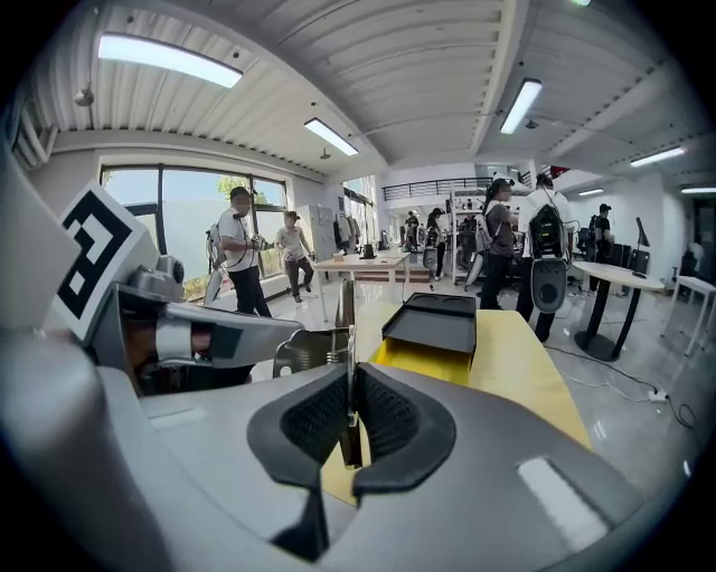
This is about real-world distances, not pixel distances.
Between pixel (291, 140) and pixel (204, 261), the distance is 7.12 m.
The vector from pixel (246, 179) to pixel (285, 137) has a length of 3.17 m.
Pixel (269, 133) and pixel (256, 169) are 2.20 m apart.
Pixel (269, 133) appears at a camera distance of 5.67 m.
